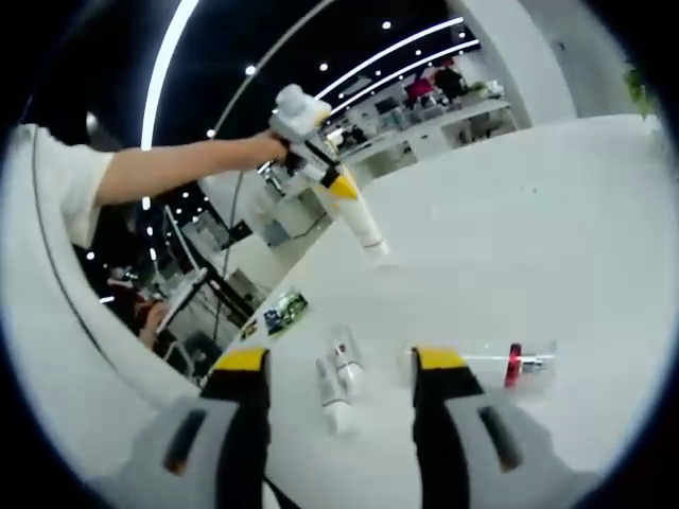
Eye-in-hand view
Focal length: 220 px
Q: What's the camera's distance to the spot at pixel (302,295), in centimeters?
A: 52.6
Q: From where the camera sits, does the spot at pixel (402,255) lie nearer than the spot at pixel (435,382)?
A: No.
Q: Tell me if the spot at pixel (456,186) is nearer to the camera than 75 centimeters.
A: Yes.
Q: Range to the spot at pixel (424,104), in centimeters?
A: 292.4
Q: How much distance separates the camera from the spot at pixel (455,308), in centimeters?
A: 25.6
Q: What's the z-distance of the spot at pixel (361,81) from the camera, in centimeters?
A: 442.2
